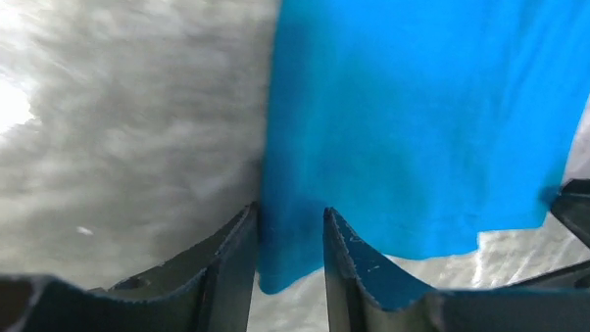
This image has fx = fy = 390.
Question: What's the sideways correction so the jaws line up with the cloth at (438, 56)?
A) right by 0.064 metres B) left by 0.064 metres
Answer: A)

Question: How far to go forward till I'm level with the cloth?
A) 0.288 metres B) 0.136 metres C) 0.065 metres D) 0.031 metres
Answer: C)

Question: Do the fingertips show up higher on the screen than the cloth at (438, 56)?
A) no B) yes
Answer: A)

